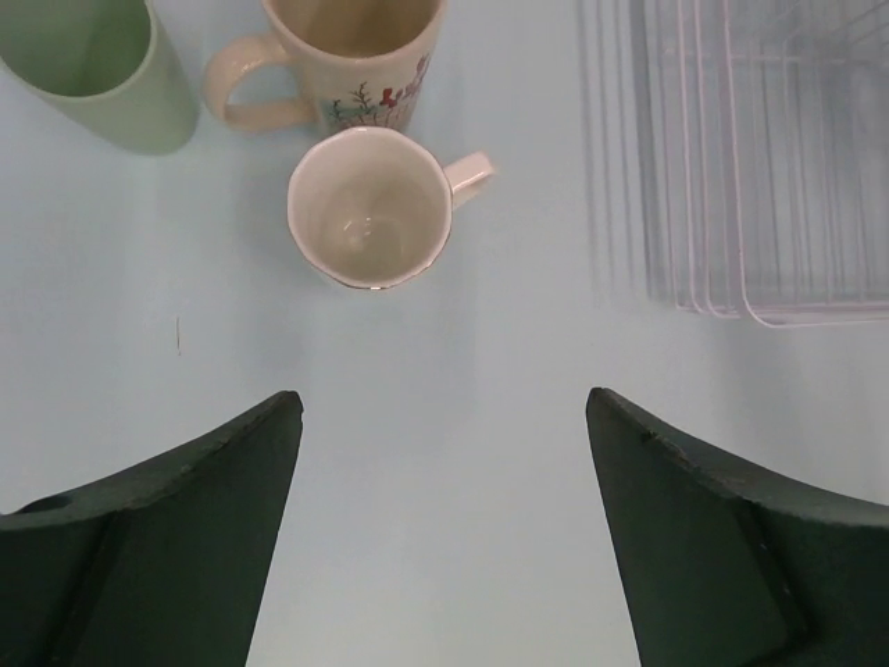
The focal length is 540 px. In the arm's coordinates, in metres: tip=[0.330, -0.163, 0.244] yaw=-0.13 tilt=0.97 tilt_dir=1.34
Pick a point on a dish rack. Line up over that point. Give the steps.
Dish rack: at (760, 139)
Where the gripper would land: (399, 389)
Gap right in the picture ≈ 0.293 m
Gap up in the picture ≈ 0.198 m
Picture right, in the arm's axes = (cos(yaw), sin(yaw)) = (cos(-0.13), sin(-0.13)) = (0.992, -0.130)
Picture up, in the arm's axes = (-sin(yaw), cos(yaw)) = (0.130, 0.992)
Move = gap right · picture right + gap up · picture up = 0.293 · (0.992, -0.130) + 0.198 · (0.130, 0.992) = (0.316, 0.158) m
New position = tip + move = (0.330, -0.163) + (0.316, 0.158) = (0.646, -0.005) m
Distance to move = √(0.316² + 0.158²) = 0.353 m
Lined up already (within 0.02 m)? 0.353 ≥ 0.02, so no
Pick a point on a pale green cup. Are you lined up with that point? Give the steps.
Pale green cup: at (100, 59)
Where the gripper would land: (399, 389)
Gap right in the picture ≈ -0.185 m
Gap up in the picture ≈ 0.206 m
Picture right, in the arm's axes = (cos(yaw), sin(yaw)) = (cos(-0.13), sin(-0.13)) = (0.992, -0.130)
Picture up, in the arm's axes = (-sin(yaw), cos(yaw)) = (0.130, 0.992)
Move = gap right · picture right + gap up · picture up = -0.185 · (0.992, -0.130) + 0.206 · (0.130, 0.992) = (-0.157, 0.228) m
New position = tip + move = (0.330, -0.163) + (-0.157, 0.228) = (0.173, 0.065) m
Distance to move = √((-0.157)² + 0.228²) = 0.277 m
Lined up (within 0.02 m)? 0.277 ≥ 0.02, so no
